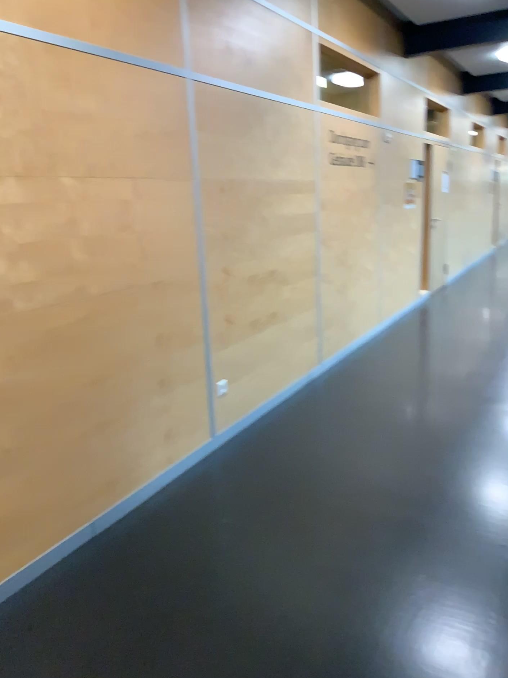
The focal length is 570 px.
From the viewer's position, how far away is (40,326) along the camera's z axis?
2.27m

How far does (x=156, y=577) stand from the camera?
2.25 metres

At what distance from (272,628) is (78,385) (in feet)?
4.08

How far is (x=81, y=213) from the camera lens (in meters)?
2.41

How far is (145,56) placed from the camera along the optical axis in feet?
8.85

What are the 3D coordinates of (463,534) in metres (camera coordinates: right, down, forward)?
(0.88, 0.82, 2.43)

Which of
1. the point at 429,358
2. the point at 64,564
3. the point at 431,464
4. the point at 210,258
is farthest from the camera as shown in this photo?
the point at 429,358

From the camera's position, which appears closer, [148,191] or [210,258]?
[148,191]

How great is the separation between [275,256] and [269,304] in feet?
1.14

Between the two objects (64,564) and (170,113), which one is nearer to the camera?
(64,564)

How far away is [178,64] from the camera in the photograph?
2924mm

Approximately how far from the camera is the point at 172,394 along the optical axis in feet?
10.2

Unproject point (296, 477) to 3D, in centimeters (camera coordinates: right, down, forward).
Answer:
(22, 72, 300)

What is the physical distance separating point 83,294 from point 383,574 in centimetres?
166

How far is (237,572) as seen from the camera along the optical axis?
7.40 ft

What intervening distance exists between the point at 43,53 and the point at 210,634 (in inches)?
86.4

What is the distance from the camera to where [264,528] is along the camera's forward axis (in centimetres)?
255

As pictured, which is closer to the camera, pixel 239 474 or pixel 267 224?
pixel 239 474

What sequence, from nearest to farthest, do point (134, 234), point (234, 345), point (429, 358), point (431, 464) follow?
1. point (134, 234)
2. point (431, 464)
3. point (234, 345)
4. point (429, 358)

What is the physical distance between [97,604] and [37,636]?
221 mm

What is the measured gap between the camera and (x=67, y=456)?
2449 mm

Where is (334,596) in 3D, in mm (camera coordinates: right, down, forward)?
(292, 931, 2096)

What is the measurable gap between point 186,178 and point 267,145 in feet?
3.39
